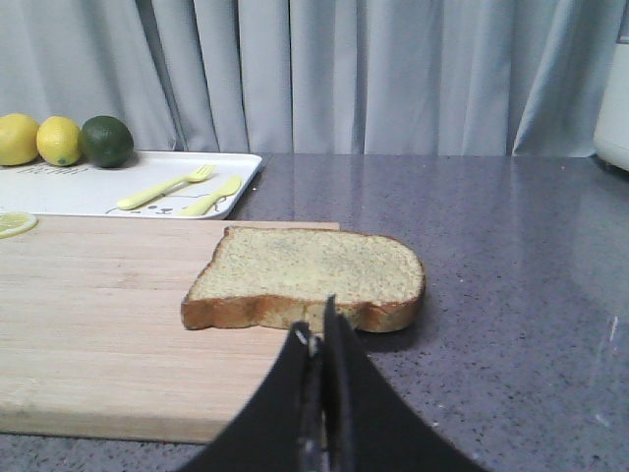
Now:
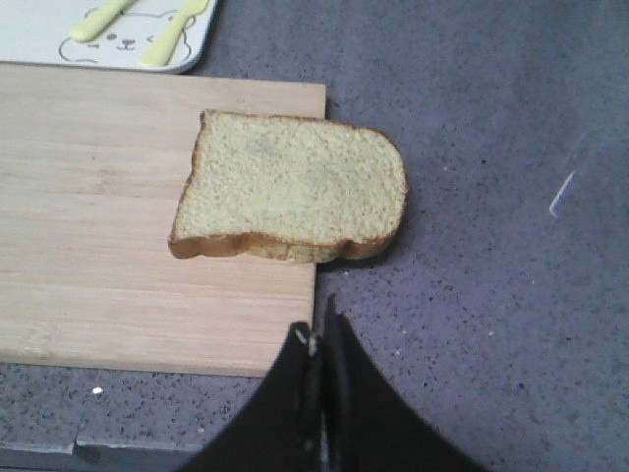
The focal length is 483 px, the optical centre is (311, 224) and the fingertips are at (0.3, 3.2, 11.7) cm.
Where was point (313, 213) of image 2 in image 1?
[329, 284]
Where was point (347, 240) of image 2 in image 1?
[366, 302]
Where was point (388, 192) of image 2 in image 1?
[404, 273]
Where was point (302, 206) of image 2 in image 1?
[318, 279]
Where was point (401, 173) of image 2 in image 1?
[416, 263]
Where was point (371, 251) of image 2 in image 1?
[392, 317]
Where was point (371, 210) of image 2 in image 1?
[388, 284]
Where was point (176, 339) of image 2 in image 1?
[176, 393]
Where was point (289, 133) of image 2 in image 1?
[306, 237]
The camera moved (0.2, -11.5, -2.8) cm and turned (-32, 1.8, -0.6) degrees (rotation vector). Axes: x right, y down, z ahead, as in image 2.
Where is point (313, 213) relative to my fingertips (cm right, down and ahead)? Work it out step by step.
In image 1: (329, 284)
Lens distortion: small
Corrected for the turn = (329, 284) rotated by (32, -1.8, 0.6) degrees = (315, 0)
Disparity in y = 0 - 213 = -213 px
Pixels from centre = 0 - 224 = -224 px
Depth = (focal length · move down - pixels from centre · move ahead) / disparity = (483 · (-11.5) - (-224) · (-2.8)) / (-213) = (-5554.5 - 627.2) / (-213) = -6181.7 / (-213) = 29.0 cm
Right of the camera = (x - centre x) · depth / focal length = (313 - 311) · 29.0 / 483 = 0.1 cm
Down from the camera = (y - centre y) · depth / focal length = (213 - 224) · 29.0 / 483 = -0.7 cm
From the fingertips = (right, down, depth) - fingertips = (0.1, -0.7, 29.0) - (0.3, 3.2, 11.7) = (-0.2, -3.9, 17.3) cm
Would the fingertips close on that exact spot? no
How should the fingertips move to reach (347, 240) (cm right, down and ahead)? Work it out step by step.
In image 1: (366, 302)
Lens distortion: small
Corrected for the turn = (366, 302) rotated by (32, -1.8, 0.6) degrees = (354, 21)
Disparity in y = 21 - 240 = -219 px
Pixels from centre = 21 - 224 = -203 px
Depth = (focal length · move down - pixels from centre · move ahead) / disparity = (483 · (-11.5) - (-203) · (-2.8)) / (-219) = (-5554.5 - 568.4) / (-219) = -6122.9 / (-219) = 28.0 cm
Right of the camera = (x - centre x) · depth / focal length = (347 - 311) · 28.0 / 483 = 2.1 cm
Down from the camera = (y - centre y) · depth / focal length = (240 - 224) · 28.0 / 483 = 0.9 cm
From the fingertips = (right, down, depth) - fingertips = (2.1, 0.9, 28.0) - (0.3, 3.2, 11.7) = (1.8, -2.3, 16.3) cm
Would the fingertips close on that exact spot? no
